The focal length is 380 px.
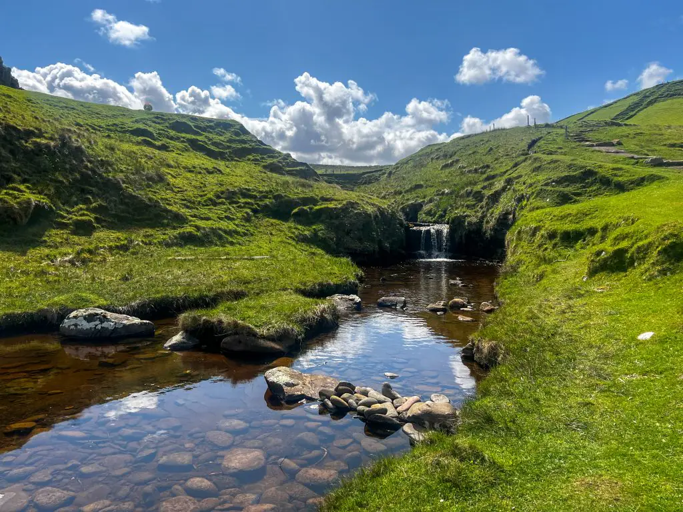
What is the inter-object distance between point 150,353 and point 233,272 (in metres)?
14.1

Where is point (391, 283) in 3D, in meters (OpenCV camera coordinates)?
(6.27, 3.49, 47.69)

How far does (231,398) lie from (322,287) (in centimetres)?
2038

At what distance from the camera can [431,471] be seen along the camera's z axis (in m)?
9.47

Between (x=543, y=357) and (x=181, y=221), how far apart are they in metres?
50.1

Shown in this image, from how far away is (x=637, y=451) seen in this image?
8531mm

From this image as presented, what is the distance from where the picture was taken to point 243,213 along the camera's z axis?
6700cm

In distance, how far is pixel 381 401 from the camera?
16.1m

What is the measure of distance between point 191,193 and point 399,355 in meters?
56.7

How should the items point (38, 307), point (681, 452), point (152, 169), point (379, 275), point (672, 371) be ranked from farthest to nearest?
1. point (152, 169)
2. point (379, 275)
3. point (38, 307)
4. point (672, 371)
5. point (681, 452)

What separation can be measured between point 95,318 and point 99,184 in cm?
3404

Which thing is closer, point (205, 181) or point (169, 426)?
point (169, 426)

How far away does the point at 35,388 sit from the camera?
56.6ft

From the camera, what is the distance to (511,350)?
704 inches

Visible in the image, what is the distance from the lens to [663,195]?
3400 centimetres

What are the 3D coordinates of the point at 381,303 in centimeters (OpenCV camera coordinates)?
(385, 462, 3662)

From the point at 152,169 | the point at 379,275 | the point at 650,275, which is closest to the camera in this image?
the point at 650,275

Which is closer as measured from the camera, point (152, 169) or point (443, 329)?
point (443, 329)

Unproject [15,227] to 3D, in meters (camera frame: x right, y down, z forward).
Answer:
(-32.12, -2.79, 37.19)

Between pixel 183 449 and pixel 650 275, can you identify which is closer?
pixel 183 449

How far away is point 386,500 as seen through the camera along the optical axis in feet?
28.9

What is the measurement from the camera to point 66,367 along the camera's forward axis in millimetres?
19656

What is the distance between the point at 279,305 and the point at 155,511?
17.4 metres
